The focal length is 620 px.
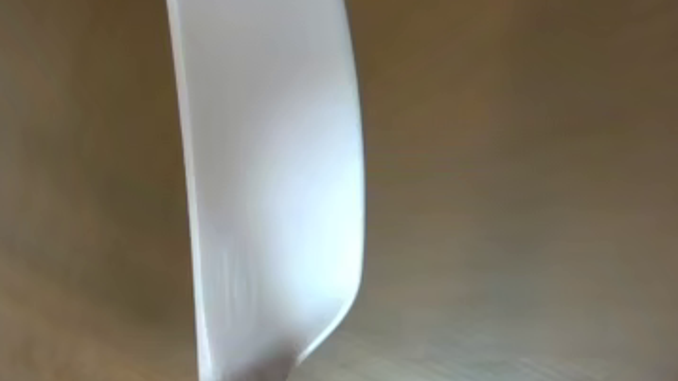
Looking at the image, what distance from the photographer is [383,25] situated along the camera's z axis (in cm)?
12.8

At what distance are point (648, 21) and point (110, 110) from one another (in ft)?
0.364

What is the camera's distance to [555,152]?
140 mm

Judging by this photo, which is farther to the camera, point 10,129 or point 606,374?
point 606,374

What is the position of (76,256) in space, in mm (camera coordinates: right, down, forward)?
(-61, 15, 137)

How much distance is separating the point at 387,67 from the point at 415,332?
6.4 centimetres

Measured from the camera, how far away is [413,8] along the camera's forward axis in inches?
5.01

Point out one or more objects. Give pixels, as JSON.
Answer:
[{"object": "utensil", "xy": [266, 158]}]

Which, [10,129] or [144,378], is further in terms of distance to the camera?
[144,378]

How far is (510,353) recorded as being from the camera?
0.513 ft

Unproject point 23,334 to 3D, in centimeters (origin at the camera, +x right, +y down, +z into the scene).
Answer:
(-7.8, 3.6, 14.2)

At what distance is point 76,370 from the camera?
0.481ft

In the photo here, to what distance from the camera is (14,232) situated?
133mm

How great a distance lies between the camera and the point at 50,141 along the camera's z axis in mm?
127

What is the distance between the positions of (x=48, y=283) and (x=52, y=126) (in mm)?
39

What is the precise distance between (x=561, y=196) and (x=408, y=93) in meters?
0.042

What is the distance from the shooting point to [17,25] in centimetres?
11.9
